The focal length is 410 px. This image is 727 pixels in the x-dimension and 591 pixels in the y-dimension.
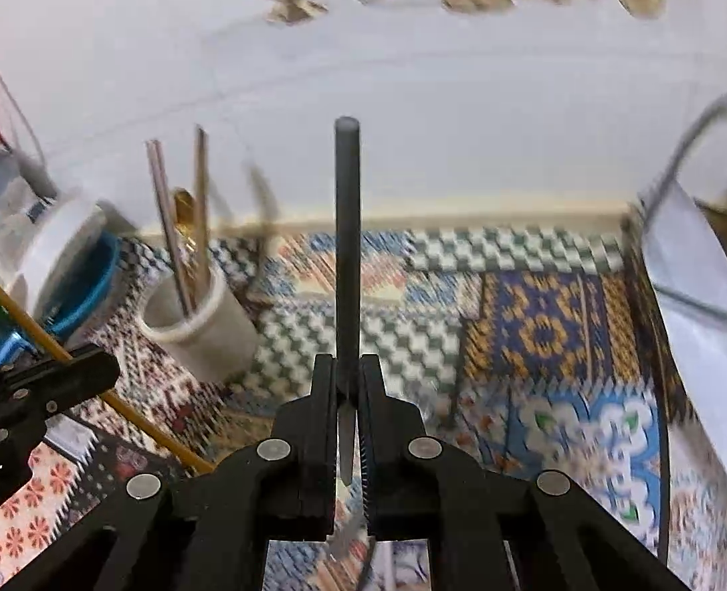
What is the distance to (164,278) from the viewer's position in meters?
0.367

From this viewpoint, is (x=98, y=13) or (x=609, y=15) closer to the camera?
(x=609, y=15)

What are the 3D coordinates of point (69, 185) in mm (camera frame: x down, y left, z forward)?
(-158, 435, 485)

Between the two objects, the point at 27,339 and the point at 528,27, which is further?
the point at 27,339

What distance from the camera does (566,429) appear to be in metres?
0.284

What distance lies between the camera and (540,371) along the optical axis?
322 mm

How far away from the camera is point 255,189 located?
44.4cm

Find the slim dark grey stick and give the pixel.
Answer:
(348, 239)

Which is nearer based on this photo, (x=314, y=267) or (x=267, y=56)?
(x=267, y=56)

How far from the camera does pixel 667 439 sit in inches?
9.85

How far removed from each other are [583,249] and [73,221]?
56.5 centimetres

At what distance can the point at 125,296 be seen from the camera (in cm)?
50.9

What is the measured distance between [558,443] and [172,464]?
0.334 meters

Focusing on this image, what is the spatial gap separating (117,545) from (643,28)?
406mm

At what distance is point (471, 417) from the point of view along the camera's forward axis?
0.312 metres

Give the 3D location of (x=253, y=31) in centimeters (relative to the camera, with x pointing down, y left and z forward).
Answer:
(-22.7, 9.3, 29.5)

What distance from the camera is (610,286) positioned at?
0.354m

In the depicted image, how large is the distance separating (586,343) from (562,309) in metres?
0.043
